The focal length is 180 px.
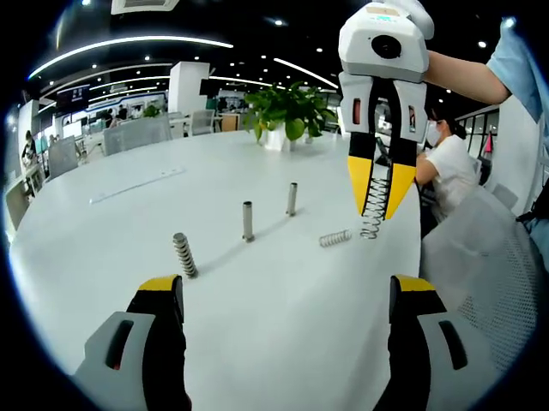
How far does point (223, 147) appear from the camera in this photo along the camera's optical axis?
73.3cm

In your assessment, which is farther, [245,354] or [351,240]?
[351,240]

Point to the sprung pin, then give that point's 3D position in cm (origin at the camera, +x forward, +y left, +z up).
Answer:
(184,253), at (15.9, 9.8, -5.4)

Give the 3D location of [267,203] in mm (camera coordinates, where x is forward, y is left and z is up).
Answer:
(343, 28, -6)

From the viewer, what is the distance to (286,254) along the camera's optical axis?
228 millimetres

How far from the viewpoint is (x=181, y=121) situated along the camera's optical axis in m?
2.402

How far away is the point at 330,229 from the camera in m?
0.284

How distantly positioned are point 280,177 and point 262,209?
16.5 centimetres

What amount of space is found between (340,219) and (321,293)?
6.49 inches

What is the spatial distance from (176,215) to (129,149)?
33.17 inches

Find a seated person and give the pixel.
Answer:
(446, 167)

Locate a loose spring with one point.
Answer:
(334, 237)

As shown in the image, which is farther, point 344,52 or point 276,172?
point 276,172

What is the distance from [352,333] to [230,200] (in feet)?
0.964

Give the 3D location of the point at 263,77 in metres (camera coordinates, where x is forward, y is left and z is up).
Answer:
(5.377, 0.645, 4.350)

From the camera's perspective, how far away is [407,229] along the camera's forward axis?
0.297 metres

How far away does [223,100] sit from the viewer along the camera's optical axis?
199.80 inches

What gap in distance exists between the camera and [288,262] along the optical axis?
0.710ft

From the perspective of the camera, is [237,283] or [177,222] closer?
[237,283]

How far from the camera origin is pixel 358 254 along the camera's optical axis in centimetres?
23.5
